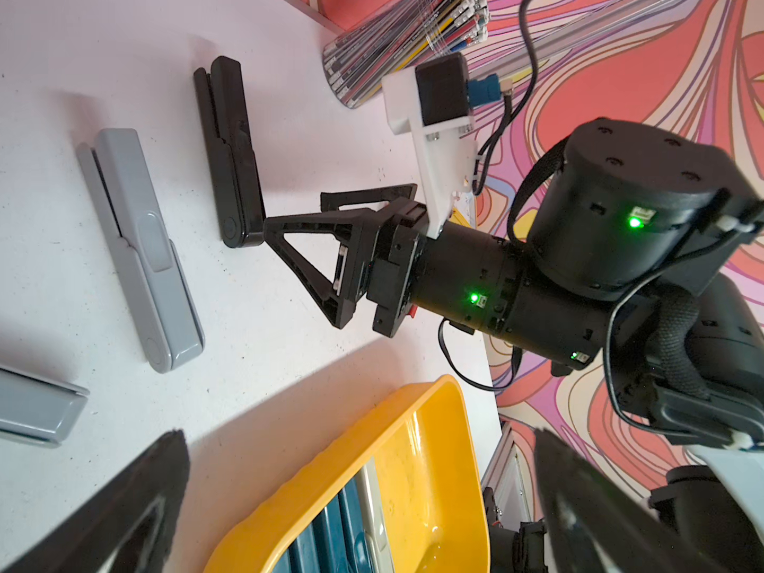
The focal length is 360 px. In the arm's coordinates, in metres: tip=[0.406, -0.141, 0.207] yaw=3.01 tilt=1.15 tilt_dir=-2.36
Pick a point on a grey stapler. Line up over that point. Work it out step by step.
Grey stapler: at (115, 169)
Where the gripper would land: (86, 418)
Error right in the image ≈ -0.023 m (measured in the arm's xy plane; from this camera angle, the point appears right of the landing spot)
Error up in the image ≈ 0.128 m
Image right, in the arm's axes = (cos(yaw), sin(yaw)) = (cos(3.01), sin(3.01)) = (-0.991, 0.131)
Image up, in the arm's axes = (-sin(yaw), cos(yaw)) = (-0.131, -0.991)
Move = error right × image right + error up × image up = -0.023 × (-0.991, 0.131) + 0.128 × (-0.131, -0.991) = (0.006, -0.130) m
Target = tip + move = (0.406, -0.141) + (0.006, -0.130) = (0.412, -0.271) m
Distance to move = √(0.006² + (-0.130)²) = 0.130 m
Lined up to begin with (within 0.02 m)? 0.130 ≥ 0.02, so no
